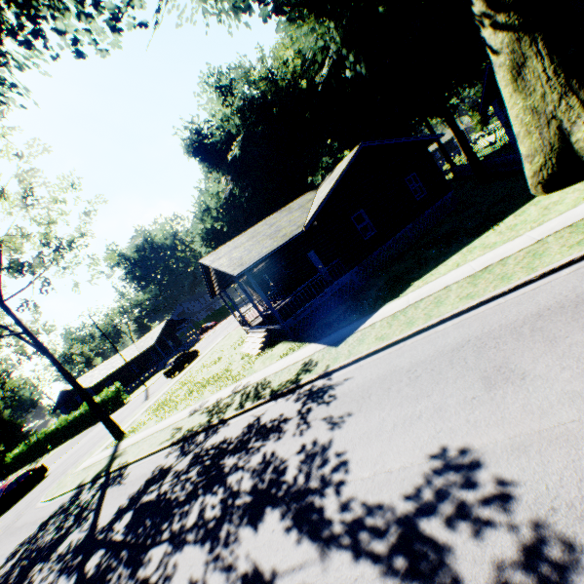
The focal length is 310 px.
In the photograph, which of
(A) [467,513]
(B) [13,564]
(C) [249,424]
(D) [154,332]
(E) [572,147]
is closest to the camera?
(A) [467,513]

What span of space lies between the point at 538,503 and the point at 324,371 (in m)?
6.82

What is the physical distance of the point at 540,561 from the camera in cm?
301

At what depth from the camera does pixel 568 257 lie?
7.29 meters

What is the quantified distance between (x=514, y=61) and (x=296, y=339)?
13972 mm

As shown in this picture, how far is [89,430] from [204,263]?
3401cm

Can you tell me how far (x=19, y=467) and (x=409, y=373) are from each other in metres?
72.2

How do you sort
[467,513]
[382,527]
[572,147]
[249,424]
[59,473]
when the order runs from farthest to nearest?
1. [59,473]
2. [572,147]
3. [249,424]
4. [382,527]
5. [467,513]

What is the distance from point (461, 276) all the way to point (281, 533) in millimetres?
8810

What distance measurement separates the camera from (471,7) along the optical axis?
1176 centimetres

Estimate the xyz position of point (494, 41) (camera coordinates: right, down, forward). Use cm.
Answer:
(731, -903, 1151)

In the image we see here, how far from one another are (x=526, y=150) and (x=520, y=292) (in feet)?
26.7

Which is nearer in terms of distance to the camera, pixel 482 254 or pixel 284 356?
pixel 482 254

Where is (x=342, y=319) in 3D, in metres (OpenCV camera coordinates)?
(2.32, 1.28, 14.35)

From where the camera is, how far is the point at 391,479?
492 centimetres

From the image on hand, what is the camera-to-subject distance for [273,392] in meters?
11.2

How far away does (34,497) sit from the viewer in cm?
2154

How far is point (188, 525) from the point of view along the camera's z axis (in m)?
7.20

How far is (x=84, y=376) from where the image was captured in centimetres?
5077

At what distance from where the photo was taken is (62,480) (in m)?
20.5

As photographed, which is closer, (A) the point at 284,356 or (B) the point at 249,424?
(B) the point at 249,424

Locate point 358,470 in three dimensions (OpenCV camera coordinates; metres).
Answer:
(1.18, 3.21, 5.52)
